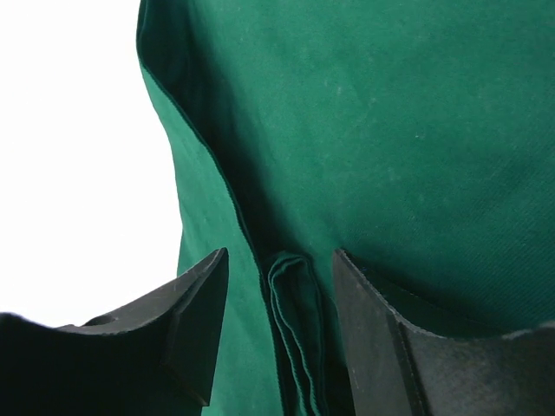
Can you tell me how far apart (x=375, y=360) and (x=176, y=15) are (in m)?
0.217

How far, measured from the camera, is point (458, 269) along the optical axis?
0.349 feet

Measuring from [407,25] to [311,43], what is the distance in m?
0.046

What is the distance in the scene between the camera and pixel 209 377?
11.2 cm

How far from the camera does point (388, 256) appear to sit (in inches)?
5.07

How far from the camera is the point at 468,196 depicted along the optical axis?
98mm

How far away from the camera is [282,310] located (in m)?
0.164

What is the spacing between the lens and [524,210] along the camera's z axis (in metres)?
0.087

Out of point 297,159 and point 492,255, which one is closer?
point 492,255

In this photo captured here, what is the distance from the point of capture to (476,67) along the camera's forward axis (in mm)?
87

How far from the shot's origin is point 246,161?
204mm

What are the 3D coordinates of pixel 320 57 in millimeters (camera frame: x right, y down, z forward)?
(14, -61, 133)

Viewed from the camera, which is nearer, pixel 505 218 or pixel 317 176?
pixel 505 218

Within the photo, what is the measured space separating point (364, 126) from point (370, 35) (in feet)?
0.097

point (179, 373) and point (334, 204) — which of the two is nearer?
point (179, 373)

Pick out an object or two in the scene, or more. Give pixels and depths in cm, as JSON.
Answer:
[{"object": "green cloth", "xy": [390, 130], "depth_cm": 11.5}]

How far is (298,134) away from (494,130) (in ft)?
0.278

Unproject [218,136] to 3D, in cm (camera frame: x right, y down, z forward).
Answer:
(-4.3, -5.0, 22.2)
